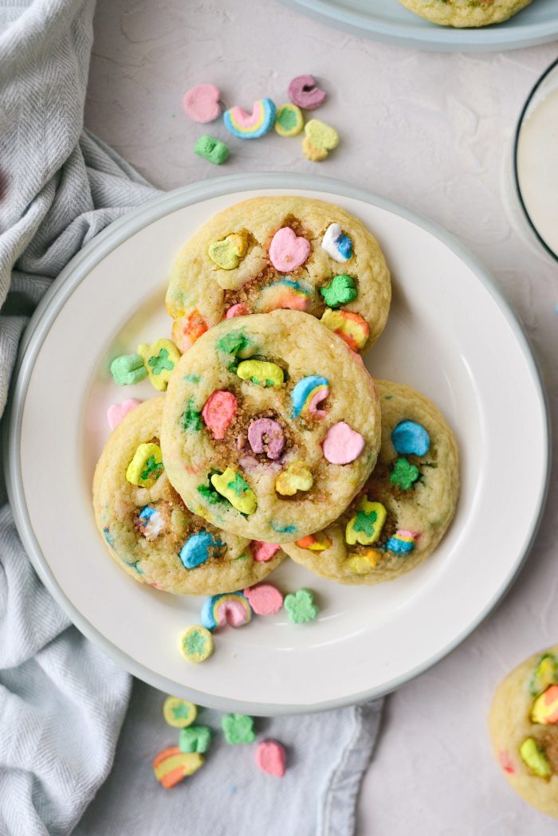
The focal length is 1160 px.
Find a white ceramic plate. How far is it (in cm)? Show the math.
Position in the image: (412, 351)
Edge pixels: (11, 425), (542, 492)
Size in the image = √((542 - 11)² + (492 - 425)²) = 535 px
Real size ≈ 19.2 cm
Depth = focal length × real size / size in the image = 1160 × 19.2 / 535 = 41.6 cm
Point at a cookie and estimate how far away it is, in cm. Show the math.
Position in the image: (269, 425)
Edge pixels: (251, 535), (289, 312)
Size in the image = √((289 - 251)² + (535 - 312)²) = 226 px
Real size ≈ 7.6 cm
Depth = focal length × real size / size in the image = 1160 × 7.6 / 226 = 39.0 cm
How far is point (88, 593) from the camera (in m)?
0.415
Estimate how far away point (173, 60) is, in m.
0.437
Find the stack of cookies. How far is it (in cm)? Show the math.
Position in the image: (274, 417)
Edge pixels: (257, 581), (298, 197)
Size in the image = √((298 - 257)² + (581 - 197)²) = 386 px
Real size ≈ 13.4 cm
Depth = focal length × real size / size in the image = 1160 × 13.4 / 386 = 40.3 cm
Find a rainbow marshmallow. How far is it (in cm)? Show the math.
Position in the image: (284, 296)
Edge pixels: (258, 300), (313, 294)
Size in the image = √((313 - 258)² + (300 - 294)²) = 55 px
Real size ≈ 1.9 cm
Depth = focal length × real size / size in the image = 1160 × 1.9 / 55 = 40.1 cm
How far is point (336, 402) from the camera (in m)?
0.382
